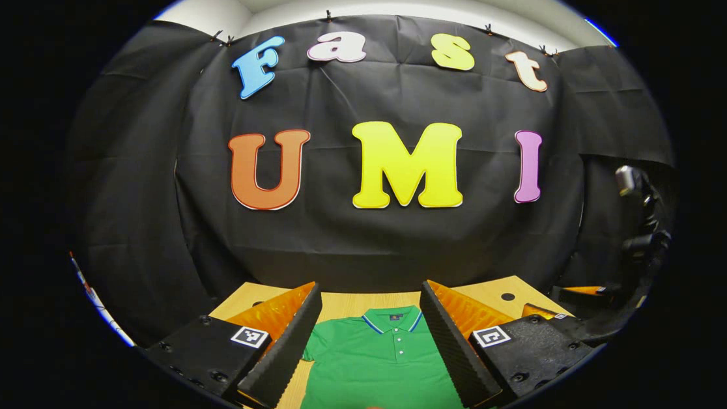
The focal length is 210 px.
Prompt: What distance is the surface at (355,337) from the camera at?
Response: I'd estimate 431 mm.

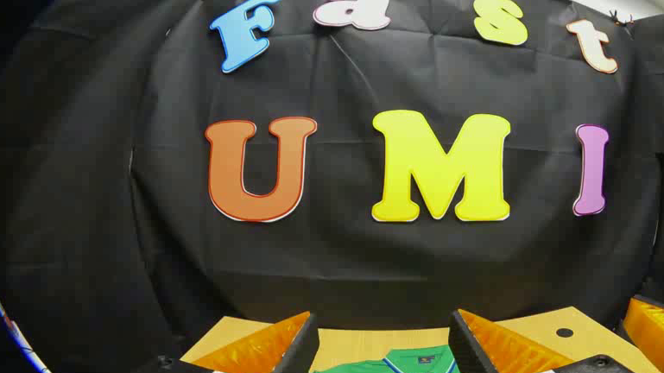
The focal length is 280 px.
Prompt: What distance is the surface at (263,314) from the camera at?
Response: I'd estimate 680 mm.

